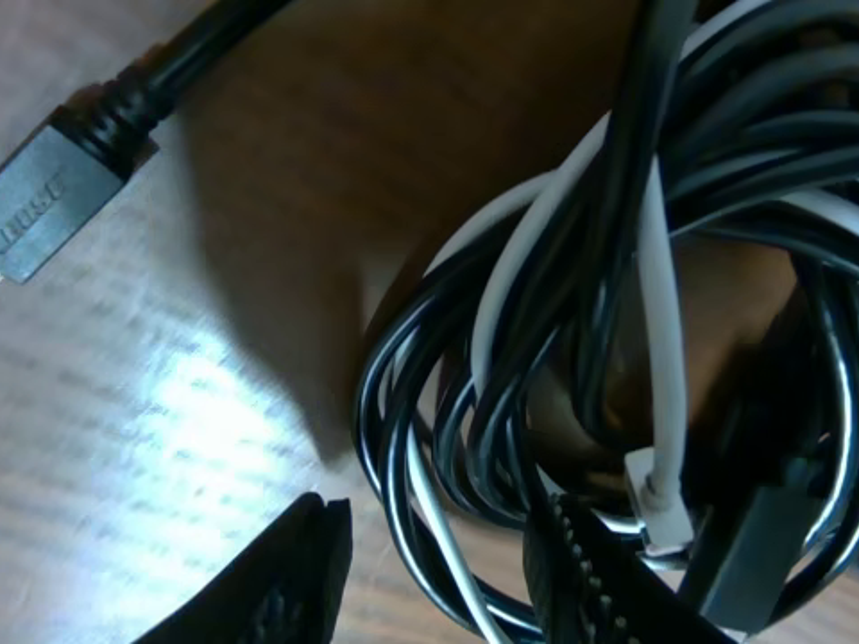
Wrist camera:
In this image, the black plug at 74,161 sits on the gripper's left.
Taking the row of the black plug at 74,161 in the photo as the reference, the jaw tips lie below it.
